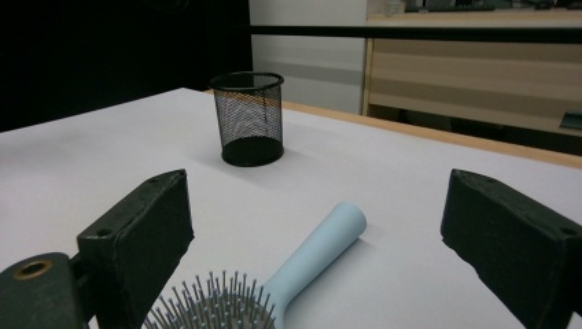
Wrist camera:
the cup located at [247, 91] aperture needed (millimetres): 74
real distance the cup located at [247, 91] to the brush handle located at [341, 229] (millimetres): 181
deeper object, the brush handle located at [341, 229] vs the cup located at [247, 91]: cup
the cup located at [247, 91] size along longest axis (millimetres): 126
